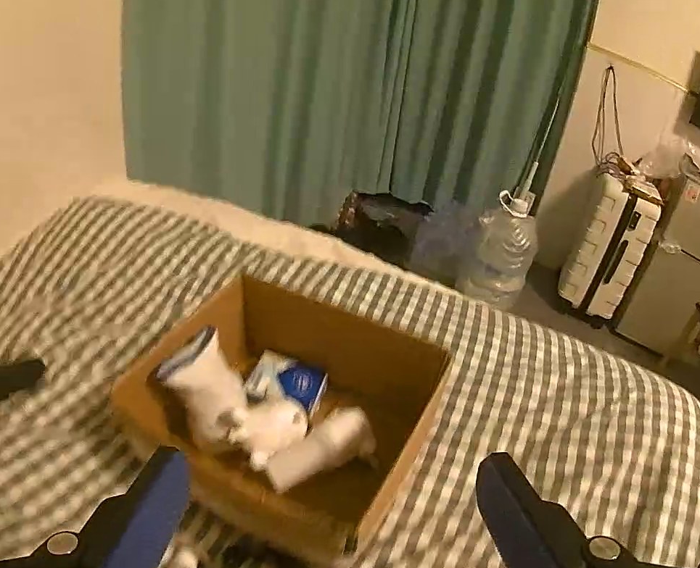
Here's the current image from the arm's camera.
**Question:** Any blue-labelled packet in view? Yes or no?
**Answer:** yes

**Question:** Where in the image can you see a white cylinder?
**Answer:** <324, 450>

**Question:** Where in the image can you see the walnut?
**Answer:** I'd need a view that shows the walnut, and this one doesn't.

